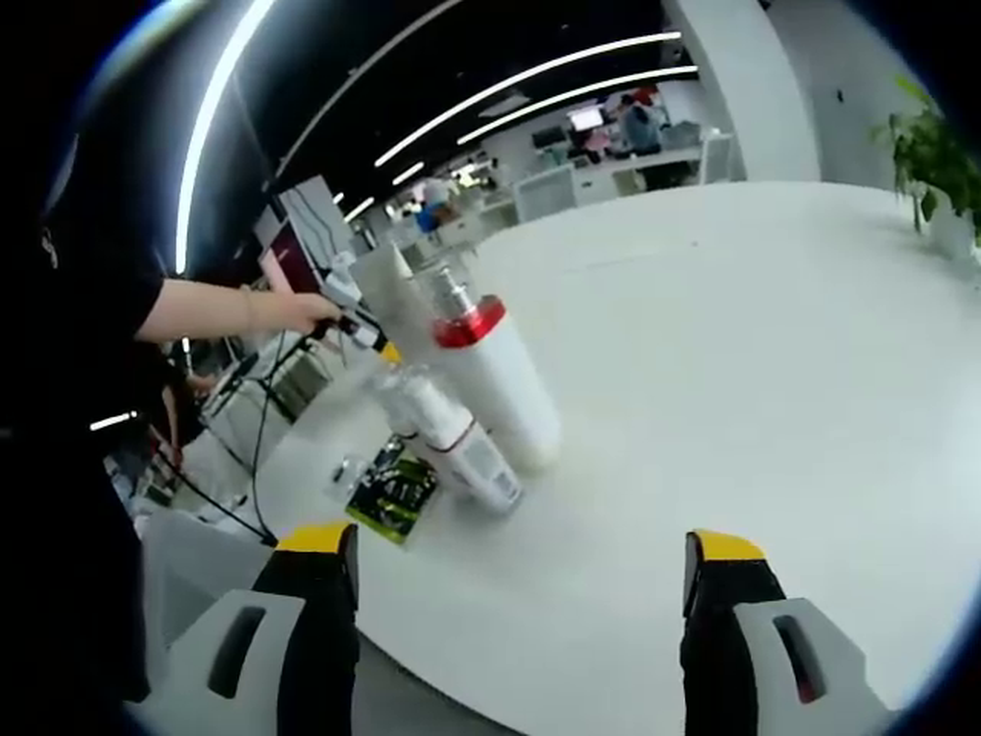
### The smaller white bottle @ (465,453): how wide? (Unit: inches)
1.3

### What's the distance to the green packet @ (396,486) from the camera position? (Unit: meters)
0.283

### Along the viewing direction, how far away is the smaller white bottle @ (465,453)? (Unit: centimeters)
17.7

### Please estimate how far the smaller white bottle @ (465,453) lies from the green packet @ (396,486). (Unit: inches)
5.8

